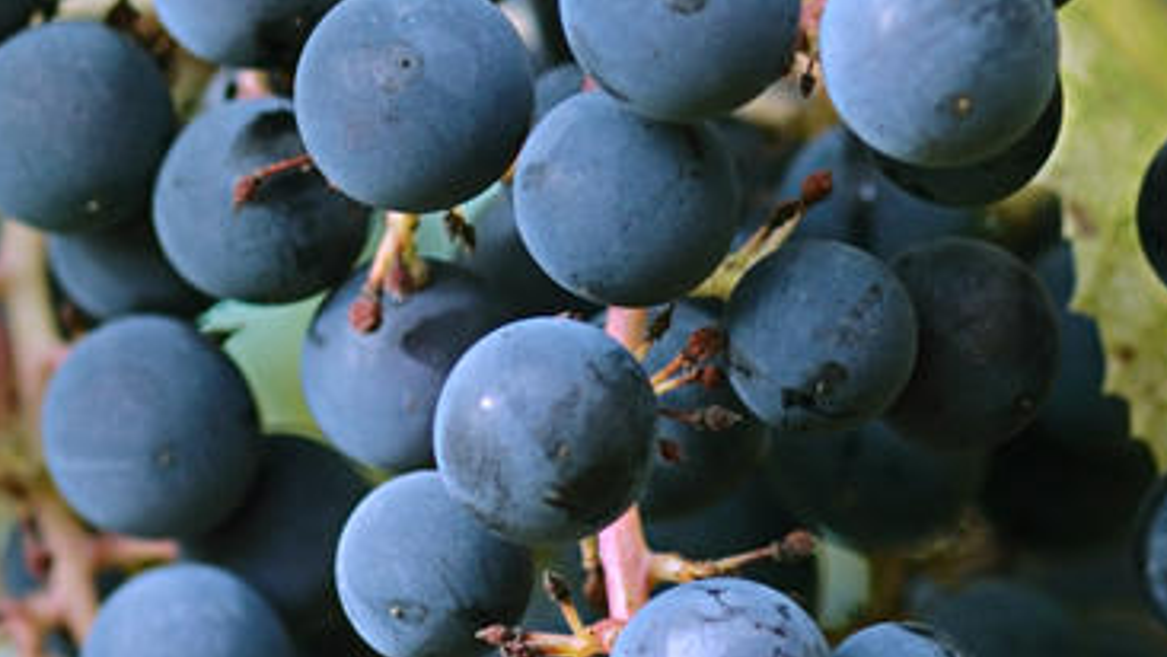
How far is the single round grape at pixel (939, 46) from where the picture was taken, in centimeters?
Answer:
about 25.6 cm
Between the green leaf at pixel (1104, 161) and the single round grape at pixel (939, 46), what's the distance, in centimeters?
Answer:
about 4.4 cm
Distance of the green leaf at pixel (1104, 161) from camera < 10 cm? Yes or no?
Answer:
no
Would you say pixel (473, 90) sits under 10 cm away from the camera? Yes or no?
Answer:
no
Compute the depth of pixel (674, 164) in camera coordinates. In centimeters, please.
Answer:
about 26.3 cm
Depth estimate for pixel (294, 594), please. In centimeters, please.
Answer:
about 29.7 cm
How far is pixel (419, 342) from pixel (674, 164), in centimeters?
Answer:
about 2.3 cm
